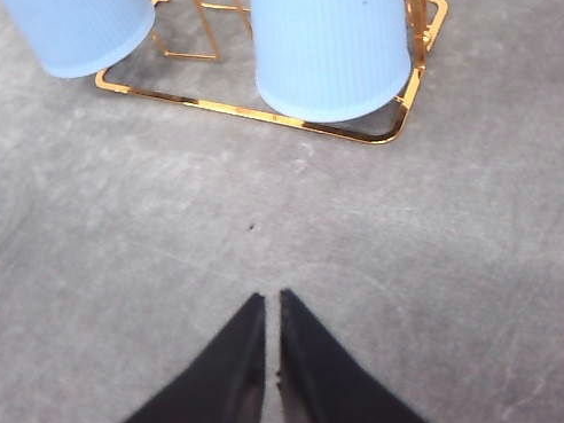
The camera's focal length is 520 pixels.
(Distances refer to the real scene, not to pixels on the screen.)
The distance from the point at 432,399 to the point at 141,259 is 16 centimetres.
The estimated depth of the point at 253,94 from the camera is 34 centimetres.
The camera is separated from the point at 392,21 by 24 centimetres.
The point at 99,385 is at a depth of 25 centimetres.
